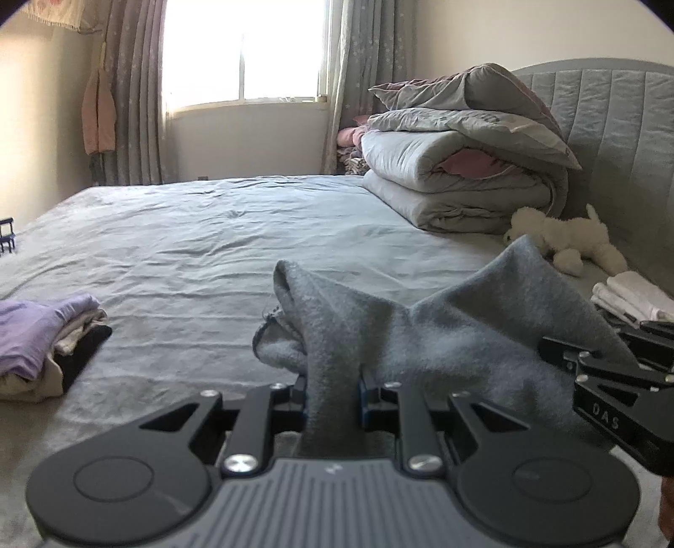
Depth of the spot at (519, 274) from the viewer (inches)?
8.4in
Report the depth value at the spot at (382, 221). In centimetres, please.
77.1cm
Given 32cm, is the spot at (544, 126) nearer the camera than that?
no
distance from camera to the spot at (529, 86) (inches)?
35.1in
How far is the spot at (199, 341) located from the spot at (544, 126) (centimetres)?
91.6cm
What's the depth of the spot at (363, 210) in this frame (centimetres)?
87.7cm
